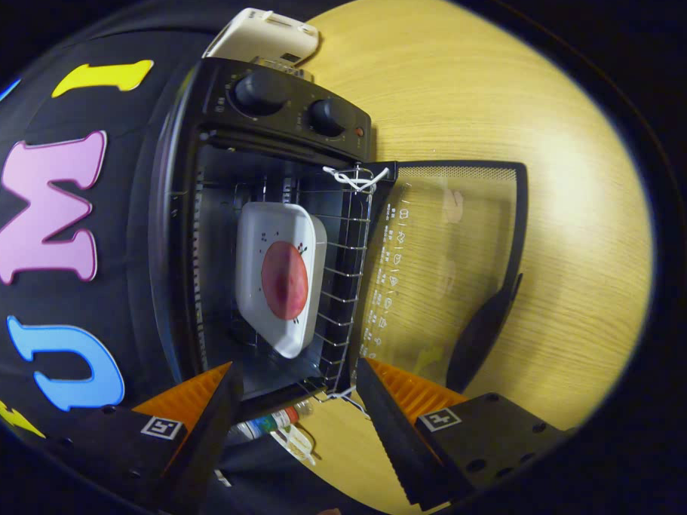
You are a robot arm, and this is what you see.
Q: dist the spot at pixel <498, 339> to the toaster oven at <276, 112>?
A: 26.0cm
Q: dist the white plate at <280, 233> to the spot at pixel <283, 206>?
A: 2.8cm
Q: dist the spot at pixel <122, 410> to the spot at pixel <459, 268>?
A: 24.1cm
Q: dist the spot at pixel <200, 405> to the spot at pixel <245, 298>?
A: 19.8cm
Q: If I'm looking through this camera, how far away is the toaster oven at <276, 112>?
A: 12.8cm
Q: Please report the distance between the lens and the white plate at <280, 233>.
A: 21.4cm
